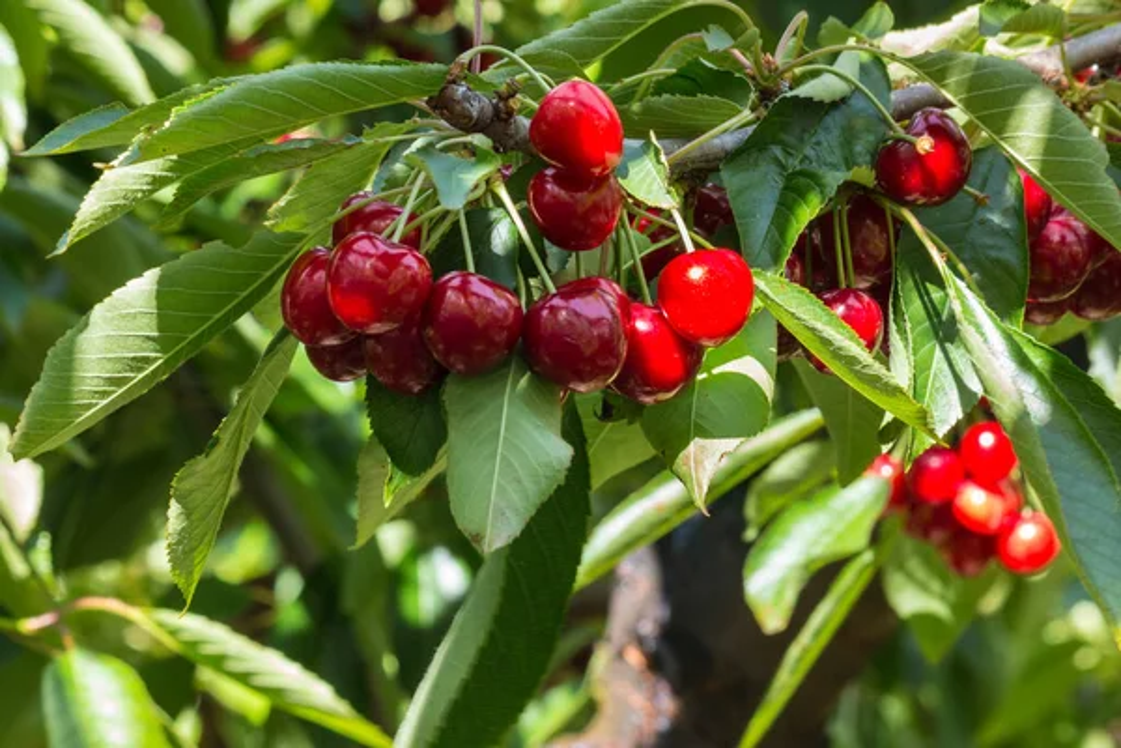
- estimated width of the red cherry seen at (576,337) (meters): 0.023
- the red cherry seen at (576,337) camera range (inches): 19.1
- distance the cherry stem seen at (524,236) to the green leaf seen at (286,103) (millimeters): 62
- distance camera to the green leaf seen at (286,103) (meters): 0.487
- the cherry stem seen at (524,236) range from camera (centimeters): 50.8
